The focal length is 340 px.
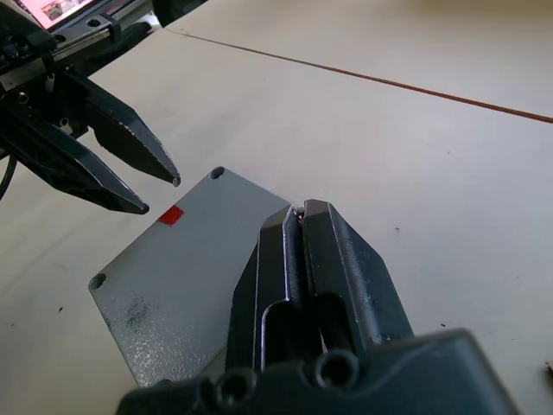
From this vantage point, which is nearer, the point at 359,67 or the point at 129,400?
the point at 129,400

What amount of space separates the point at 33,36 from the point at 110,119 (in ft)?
0.145

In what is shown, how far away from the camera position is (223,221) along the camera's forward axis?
0.130 metres

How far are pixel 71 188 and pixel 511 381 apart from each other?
0.623 ft

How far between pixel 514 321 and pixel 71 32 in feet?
0.751

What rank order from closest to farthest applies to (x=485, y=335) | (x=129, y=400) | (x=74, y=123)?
1. (x=129, y=400)
2. (x=485, y=335)
3. (x=74, y=123)

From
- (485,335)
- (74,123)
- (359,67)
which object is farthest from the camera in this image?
(359,67)

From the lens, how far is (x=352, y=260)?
0.218 feet

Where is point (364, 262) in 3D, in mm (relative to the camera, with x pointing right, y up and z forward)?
(17, -12, 68)

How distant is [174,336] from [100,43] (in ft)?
0.494

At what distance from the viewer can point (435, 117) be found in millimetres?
209

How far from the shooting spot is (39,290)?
0.236 metres

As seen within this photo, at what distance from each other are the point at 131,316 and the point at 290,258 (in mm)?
73

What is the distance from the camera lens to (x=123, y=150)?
178mm

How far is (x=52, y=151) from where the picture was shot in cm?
14.8

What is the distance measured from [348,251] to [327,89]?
0.710 ft

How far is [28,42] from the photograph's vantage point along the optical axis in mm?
143

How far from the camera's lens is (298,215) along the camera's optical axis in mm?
87

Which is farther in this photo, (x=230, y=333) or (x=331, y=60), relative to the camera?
(x=331, y=60)

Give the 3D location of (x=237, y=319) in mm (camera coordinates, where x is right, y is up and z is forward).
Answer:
(-8, -22, 65)

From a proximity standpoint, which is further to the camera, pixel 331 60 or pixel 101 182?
pixel 331 60

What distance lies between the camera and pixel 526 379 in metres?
0.110

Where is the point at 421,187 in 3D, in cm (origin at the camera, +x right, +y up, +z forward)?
(7.4, 0.9, 17.3)
